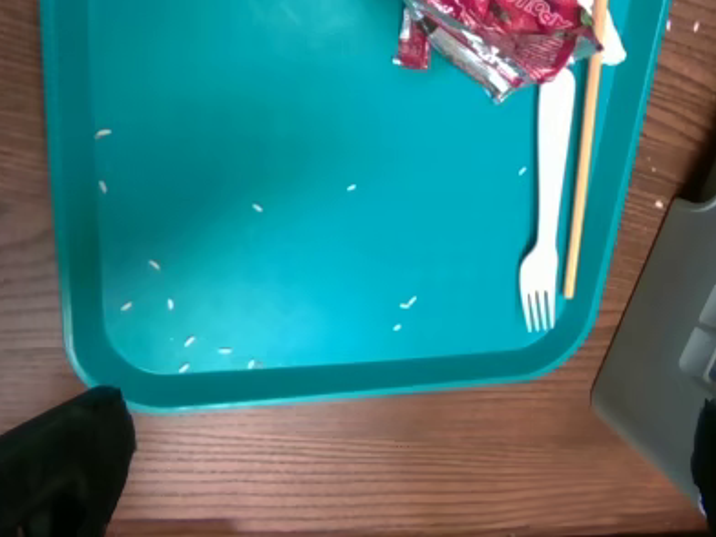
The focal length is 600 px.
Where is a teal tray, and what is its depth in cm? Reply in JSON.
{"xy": [220, 0], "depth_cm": 26.6}
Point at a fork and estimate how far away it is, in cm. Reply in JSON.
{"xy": [556, 117], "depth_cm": 33.2}
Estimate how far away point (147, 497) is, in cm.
34.2
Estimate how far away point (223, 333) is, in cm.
31.8
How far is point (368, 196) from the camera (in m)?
0.318
